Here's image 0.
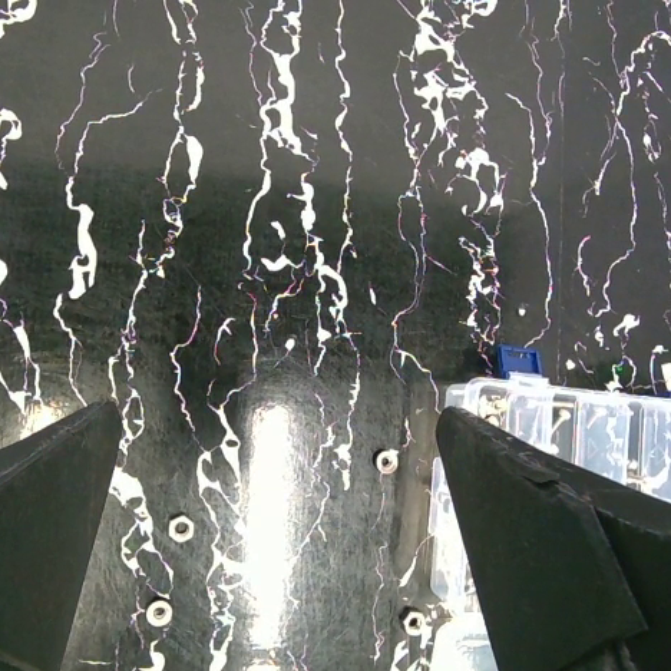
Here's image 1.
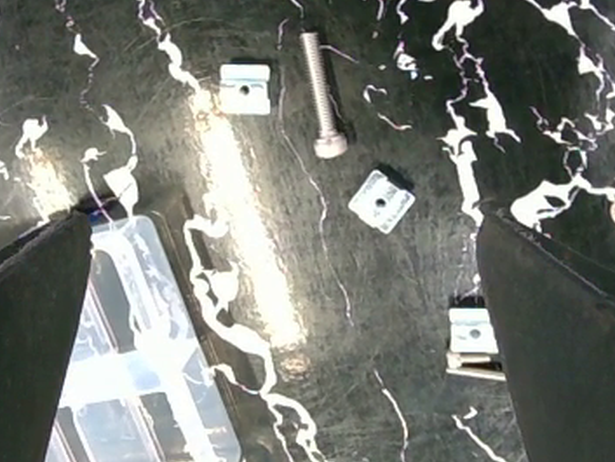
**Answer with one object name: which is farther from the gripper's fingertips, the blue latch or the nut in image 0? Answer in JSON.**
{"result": "blue latch"}

